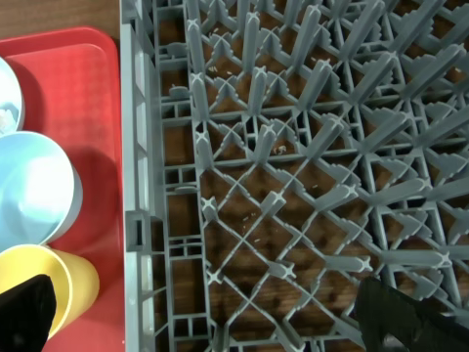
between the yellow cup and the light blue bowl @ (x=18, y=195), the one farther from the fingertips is the light blue bowl.
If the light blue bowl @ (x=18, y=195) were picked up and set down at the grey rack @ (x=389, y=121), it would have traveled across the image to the right.
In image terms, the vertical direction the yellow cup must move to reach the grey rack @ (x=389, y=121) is up.
